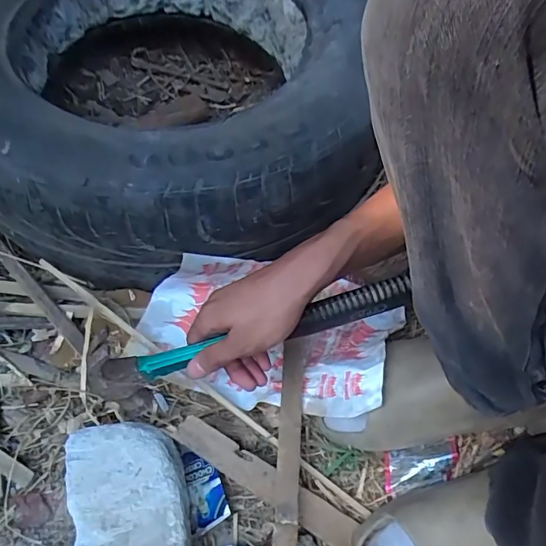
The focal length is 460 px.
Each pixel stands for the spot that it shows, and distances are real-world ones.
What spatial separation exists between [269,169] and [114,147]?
15.1 cm

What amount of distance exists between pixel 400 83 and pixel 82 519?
0.42 m

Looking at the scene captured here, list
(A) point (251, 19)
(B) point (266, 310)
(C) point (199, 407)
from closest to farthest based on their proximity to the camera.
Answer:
(B) point (266, 310) → (C) point (199, 407) → (A) point (251, 19)

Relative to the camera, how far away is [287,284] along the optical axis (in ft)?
1.19

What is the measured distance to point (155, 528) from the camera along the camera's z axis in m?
0.38

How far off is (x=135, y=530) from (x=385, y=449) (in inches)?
10.60

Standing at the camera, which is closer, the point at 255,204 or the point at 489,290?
the point at 489,290

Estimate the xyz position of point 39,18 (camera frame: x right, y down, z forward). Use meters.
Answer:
(-0.340, -0.359, 0.716)

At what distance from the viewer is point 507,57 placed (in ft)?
0.56

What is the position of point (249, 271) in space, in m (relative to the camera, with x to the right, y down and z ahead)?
(-0.031, 0.003, 0.569)

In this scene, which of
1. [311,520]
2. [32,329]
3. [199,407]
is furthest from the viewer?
[32,329]

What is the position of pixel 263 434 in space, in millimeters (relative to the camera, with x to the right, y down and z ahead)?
(-11, 179, 486)

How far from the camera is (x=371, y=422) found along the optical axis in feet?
1.54

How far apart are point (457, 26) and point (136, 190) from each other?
0.34 meters

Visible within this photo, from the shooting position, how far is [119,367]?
15.76 inches

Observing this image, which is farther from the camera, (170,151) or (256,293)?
(170,151)

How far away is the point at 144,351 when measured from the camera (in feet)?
1.69

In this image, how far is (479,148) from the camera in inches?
7.97

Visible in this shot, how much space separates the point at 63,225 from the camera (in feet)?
1.59

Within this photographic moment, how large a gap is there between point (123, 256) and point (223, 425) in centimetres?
21.8

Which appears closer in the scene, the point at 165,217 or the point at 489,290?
the point at 489,290

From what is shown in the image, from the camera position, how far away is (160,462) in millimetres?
417

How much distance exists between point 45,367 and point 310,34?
1.714 ft
